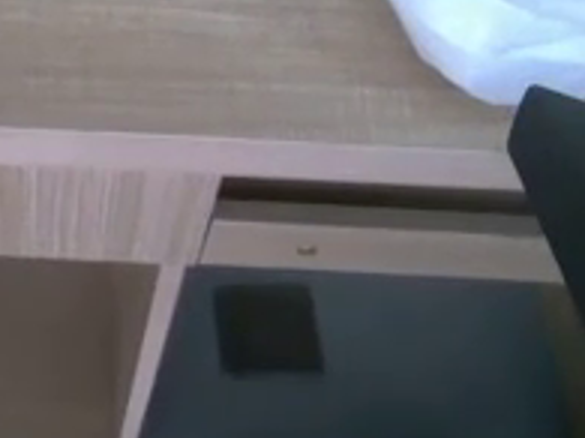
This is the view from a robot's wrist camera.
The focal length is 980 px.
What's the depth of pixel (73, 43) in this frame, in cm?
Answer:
Pixel (73, 43) sits about 42.5 cm away.
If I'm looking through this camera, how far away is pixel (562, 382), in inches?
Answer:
Around 47.7 in.
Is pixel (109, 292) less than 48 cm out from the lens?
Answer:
no
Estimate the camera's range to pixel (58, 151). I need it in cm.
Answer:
It's about 40.9 cm away.
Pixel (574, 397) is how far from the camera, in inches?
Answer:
I'd estimate 46.6 in.
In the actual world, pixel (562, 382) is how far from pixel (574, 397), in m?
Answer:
Looks like 0.031 m.
